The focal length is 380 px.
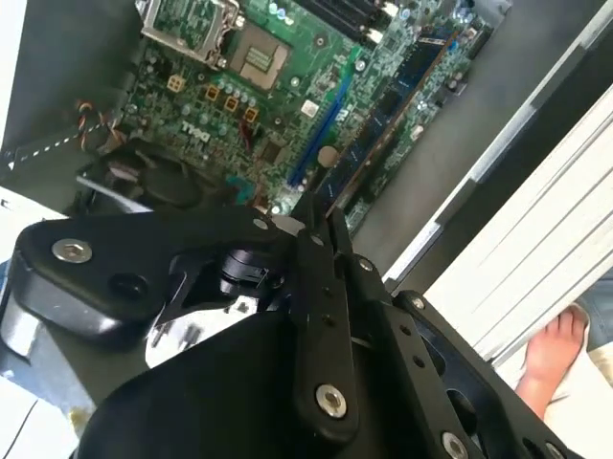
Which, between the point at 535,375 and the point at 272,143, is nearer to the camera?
the point at 272,143

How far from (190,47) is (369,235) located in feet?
0.750

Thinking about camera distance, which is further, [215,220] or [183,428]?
[215,220]

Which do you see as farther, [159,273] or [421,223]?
[421,223]

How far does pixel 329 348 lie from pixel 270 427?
0.060 ft

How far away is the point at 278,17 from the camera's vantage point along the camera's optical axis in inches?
12.04

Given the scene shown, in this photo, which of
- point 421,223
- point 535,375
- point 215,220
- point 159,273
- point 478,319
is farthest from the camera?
point 535,375

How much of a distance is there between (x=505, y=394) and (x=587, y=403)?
3.117 feet

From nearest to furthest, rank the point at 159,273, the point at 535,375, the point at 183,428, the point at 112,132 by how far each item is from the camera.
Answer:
the point at 183,428
the point at 159,273
the point at 112,132
the point at 535,375

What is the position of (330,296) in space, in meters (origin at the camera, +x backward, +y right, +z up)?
(-0.091, 0.006, -0.016)

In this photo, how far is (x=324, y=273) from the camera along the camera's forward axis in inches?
3.99

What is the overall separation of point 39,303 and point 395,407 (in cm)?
6.7

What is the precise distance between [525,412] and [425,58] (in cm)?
11.7

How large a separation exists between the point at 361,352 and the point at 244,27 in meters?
0.302

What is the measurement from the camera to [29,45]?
193 millimetres

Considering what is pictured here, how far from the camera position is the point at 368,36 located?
11.72 inches

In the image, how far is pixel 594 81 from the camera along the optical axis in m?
0.182

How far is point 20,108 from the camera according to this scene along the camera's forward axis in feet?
0.691

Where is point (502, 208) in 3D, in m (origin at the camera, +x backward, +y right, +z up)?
(-0.213, 0.111, 0.011)

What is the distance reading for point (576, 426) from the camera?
2.613 ft

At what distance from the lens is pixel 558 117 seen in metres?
0.190

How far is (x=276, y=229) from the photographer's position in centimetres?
12.0

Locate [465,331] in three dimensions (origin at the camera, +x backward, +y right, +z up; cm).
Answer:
(-47.7, 20.3, -13.0)
